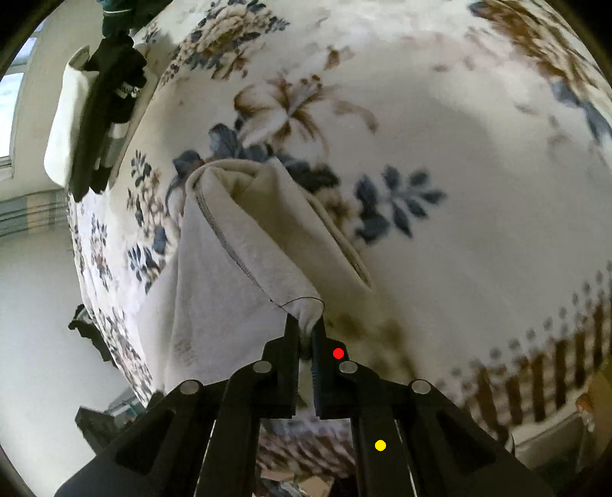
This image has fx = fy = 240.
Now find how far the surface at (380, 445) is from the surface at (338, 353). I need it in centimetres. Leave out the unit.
4.5
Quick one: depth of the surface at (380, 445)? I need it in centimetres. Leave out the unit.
4.1
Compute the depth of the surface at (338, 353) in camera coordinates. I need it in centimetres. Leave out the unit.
8.5
